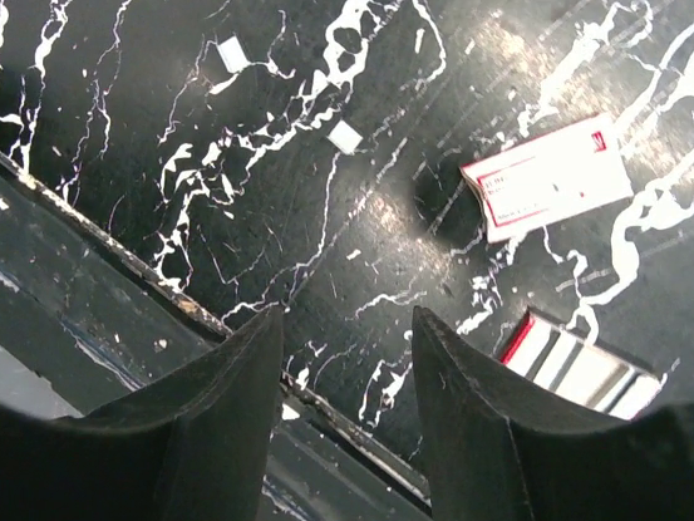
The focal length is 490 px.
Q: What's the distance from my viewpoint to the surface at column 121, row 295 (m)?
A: 0.330 metres.
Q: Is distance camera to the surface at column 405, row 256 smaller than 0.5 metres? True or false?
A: True.
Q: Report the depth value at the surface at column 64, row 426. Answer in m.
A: 0.041 metres.
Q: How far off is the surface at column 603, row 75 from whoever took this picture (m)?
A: 0.219 metres.
